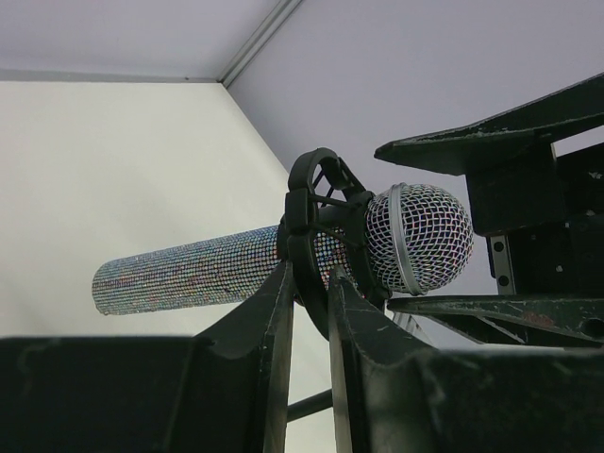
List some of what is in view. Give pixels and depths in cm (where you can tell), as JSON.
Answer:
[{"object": "glittery microphone", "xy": [189, 274], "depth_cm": 20.6}, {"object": "black ring mount", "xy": [316, 202]}]

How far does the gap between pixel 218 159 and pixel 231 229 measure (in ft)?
0.54

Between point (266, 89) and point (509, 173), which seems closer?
point (509, 173)

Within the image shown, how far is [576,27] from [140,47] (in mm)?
765

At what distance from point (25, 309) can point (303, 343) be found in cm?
39.2

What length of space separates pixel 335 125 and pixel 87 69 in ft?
1.67

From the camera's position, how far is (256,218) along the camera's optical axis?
0.70 m

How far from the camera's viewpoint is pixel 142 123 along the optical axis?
61.4cm

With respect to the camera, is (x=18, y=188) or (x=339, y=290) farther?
(x=18, y=188)

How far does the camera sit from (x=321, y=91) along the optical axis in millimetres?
856

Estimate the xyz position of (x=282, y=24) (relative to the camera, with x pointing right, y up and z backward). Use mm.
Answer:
(-55, 465, -839)

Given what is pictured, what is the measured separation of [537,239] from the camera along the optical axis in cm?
20.7

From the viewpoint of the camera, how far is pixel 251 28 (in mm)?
830

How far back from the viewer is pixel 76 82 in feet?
1.84

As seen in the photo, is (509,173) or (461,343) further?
(461,343)

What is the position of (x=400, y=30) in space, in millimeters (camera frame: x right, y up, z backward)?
(192, 403, -750)

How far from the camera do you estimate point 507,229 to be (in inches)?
8.10

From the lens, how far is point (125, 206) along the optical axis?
19.80 inches
